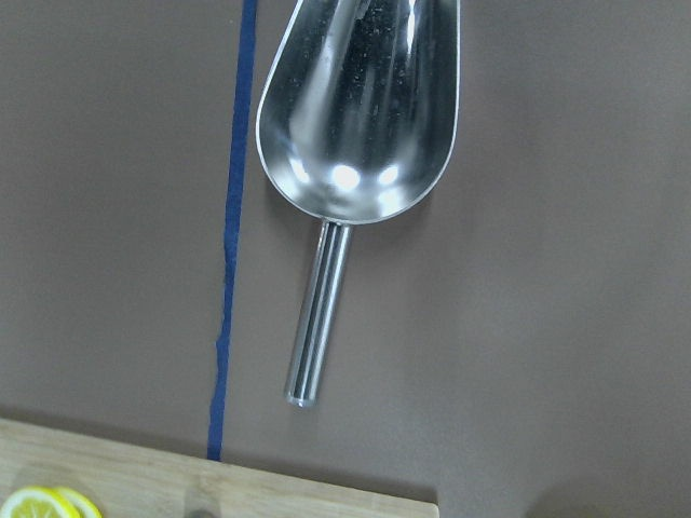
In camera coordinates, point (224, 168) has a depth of 11.9 inches.
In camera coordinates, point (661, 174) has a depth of 10.6 inches.
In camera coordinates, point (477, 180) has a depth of 11.1 inches.
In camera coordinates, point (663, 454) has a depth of 11.6 inches.
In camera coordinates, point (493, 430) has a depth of 12.0 inches.
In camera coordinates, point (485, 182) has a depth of 11.1 inches.
